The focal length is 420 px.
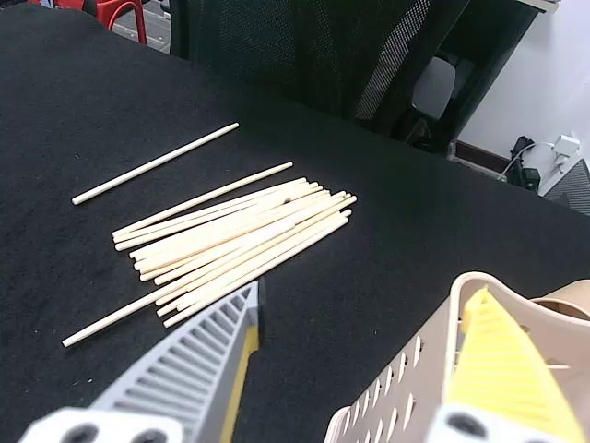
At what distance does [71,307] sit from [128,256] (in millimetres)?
59

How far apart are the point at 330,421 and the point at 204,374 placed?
0.744ft

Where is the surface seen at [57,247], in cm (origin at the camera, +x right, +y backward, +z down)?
(-19.2, -33.9, 2.2)

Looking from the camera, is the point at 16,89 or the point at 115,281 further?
the point at 16,89

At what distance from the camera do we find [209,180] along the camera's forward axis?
42.9cm

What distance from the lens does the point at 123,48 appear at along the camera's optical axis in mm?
567

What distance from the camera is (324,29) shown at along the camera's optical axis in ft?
1.98

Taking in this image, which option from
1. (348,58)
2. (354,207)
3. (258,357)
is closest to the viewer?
(258,357)

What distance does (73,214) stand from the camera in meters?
0.36

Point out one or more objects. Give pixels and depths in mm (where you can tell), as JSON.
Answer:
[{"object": "chopsticks", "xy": [231, 240], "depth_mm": 378}, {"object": "basket", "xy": [433, 370]}]

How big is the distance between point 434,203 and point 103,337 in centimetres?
35.9

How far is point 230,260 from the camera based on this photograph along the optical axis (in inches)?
14.26

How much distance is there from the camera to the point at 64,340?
11.43 inches

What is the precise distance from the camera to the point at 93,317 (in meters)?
0.31

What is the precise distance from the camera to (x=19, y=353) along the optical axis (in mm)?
278

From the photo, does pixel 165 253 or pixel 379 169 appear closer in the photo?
pixel 165 253

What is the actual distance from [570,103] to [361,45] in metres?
1.18

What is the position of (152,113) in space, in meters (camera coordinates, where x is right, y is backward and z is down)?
(-0.165, -0.485, -0.124)
